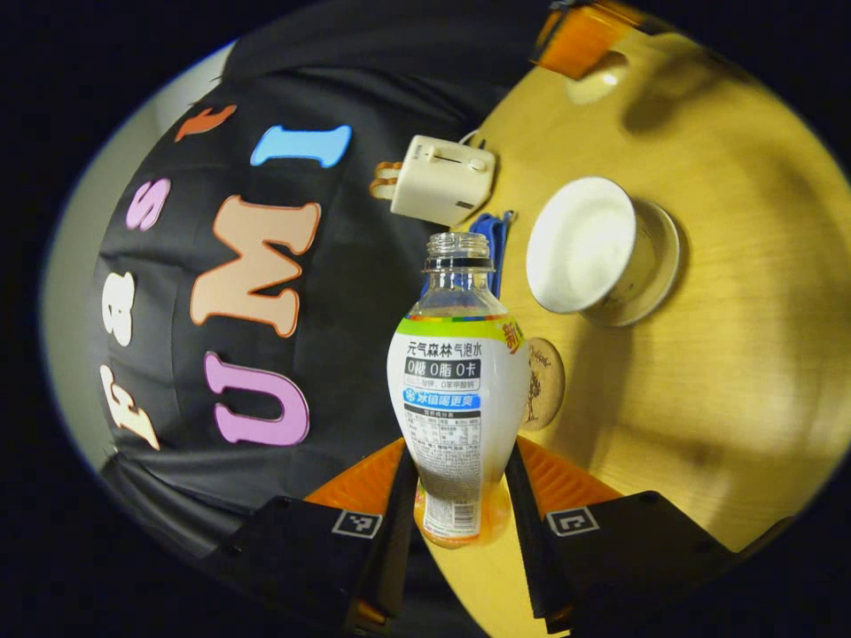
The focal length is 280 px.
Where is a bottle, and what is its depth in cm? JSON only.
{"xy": [459, 375], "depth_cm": 8.7}
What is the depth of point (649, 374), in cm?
13.8
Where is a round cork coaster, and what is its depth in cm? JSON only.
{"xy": [546, 384], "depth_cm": 21.6}
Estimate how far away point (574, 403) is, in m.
0.189
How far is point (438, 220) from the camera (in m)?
0.504
